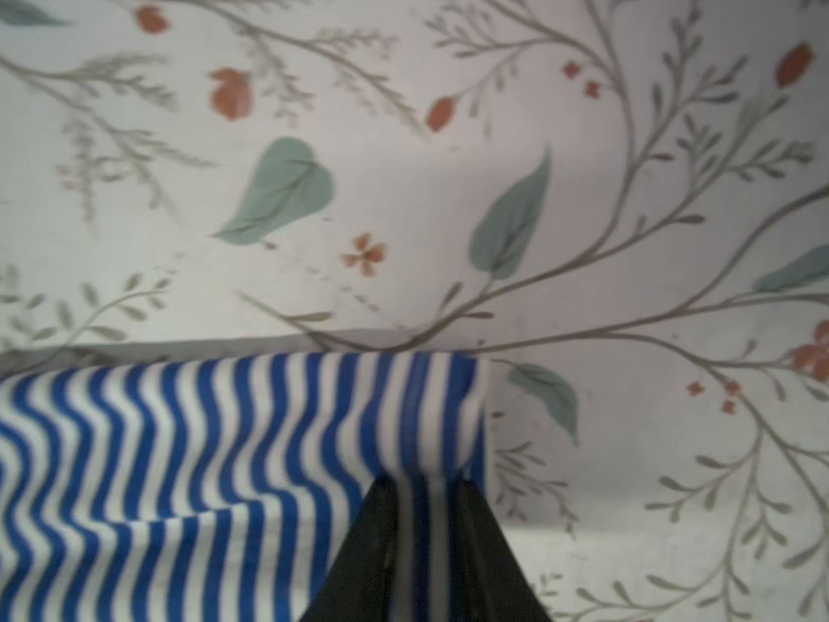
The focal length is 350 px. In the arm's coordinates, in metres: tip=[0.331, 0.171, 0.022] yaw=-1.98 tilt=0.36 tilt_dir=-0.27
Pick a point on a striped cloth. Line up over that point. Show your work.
Striped cloth: pixel (144, 491)
Going straight down, the gripper lands at: (422, 501)
Offset right in the picture: about -0.079 m
Offset up in the picture: about 0.001 m
Picture right, in the arm's axes = (cos(yaw), sin(yaw)) = (cos(-1.98), sin(-1.98)) = (-0.398, -0.917)
Picture up, in the arm's axes = (-sin(yaw), cos(yaw)) = (0.917, -0.398)
Move = offset right * picture right + offset up * picture up = -0.079 * (-0.398, -0.917) + 0.001 * (0.917, -0.398) = (0.032, 0.072) m
Target = tip + move = (0.331, 0.171) + (0.032, 0.072) = (0.363, 0.243) m
Length of the move = sqrt(0.032^2 + 0.072^2) = 0.079 m
Lined up to begin with (within 0.02 m)? 0.079 >= 0.02, so no
